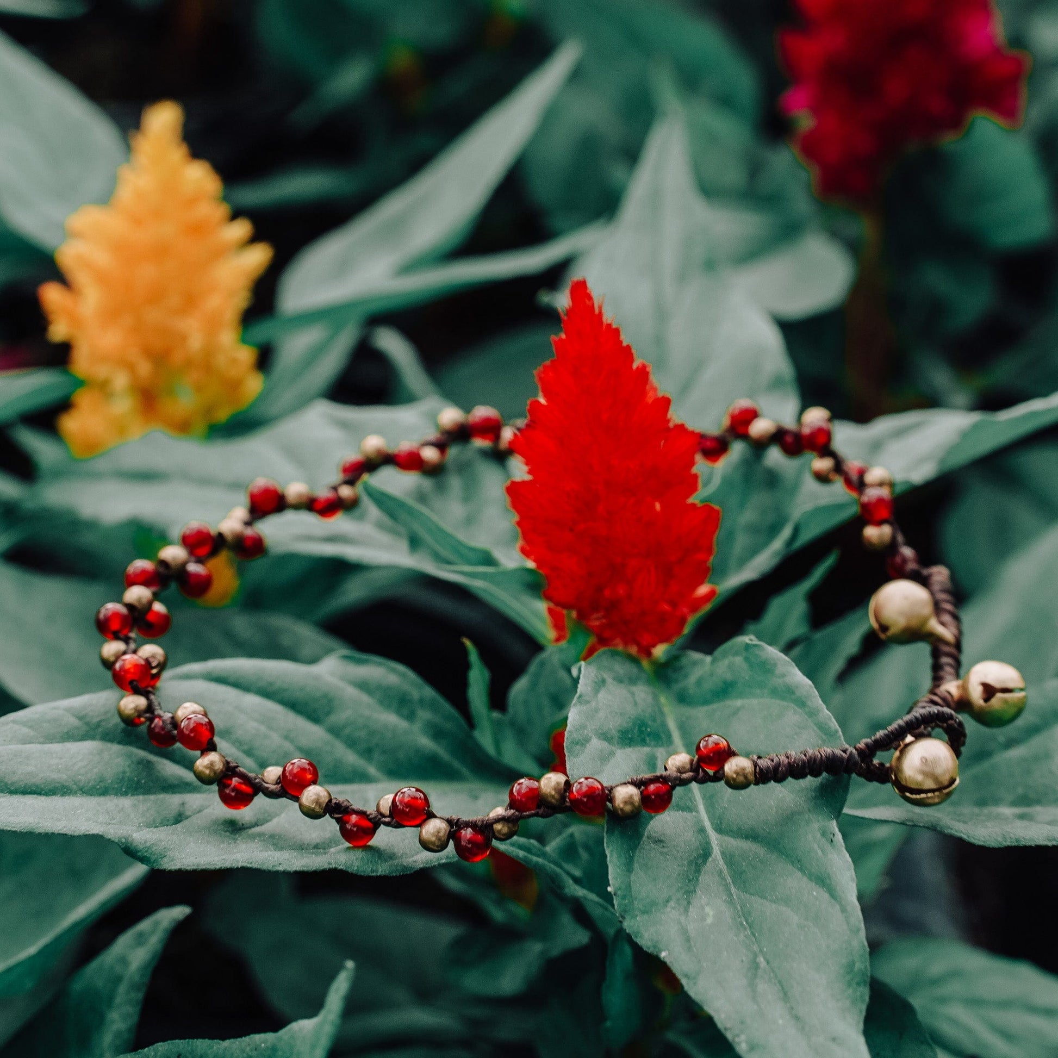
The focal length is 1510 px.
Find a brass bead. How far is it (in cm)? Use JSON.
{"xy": [906, 614], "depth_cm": 21.2}
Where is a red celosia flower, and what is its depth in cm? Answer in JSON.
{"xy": [611, 489], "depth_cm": 20.0}
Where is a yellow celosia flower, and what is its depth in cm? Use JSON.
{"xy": [156, 296], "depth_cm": 27.4}
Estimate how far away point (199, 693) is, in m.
0.209
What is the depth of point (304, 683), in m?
0.213
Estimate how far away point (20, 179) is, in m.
0.319
